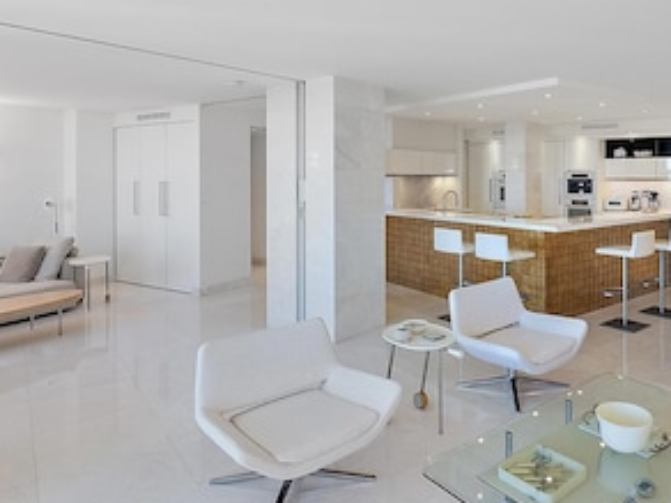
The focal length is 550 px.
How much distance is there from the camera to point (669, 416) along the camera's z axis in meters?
2.51

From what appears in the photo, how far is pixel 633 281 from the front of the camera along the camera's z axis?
5.98m

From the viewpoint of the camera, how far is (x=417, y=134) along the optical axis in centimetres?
851

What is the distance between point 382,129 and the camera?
5.41 metres

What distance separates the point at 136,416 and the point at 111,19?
8.09 feet

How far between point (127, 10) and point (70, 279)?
14.4ft

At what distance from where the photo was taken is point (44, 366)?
5106mm

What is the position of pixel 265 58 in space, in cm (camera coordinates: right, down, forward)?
(-51, -156, 441)

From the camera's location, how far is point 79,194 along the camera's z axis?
805cm

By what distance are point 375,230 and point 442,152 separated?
398 centimetres

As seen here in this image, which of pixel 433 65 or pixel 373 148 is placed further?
pixel 373 148

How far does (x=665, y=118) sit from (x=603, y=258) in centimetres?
322

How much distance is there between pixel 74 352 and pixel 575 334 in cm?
422

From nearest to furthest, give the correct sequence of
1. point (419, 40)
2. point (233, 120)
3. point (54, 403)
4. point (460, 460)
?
point (460, 460), point (419, 40), point (54, 403), point (233, 120)

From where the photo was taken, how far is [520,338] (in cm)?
352

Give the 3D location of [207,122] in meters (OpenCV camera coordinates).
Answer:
(-1.53, -1.71, 7.39)

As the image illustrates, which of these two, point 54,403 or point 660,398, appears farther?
point 54,403

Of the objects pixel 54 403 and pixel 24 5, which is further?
pixel 54 403

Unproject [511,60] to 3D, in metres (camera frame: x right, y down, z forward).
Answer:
(1.44, -1.55, 4.08)

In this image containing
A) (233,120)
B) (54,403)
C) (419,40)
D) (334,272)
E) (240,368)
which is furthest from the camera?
(233,120)

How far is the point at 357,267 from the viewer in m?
5.39

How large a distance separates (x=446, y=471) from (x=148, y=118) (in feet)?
22.3

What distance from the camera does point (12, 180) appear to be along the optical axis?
768 centimetres
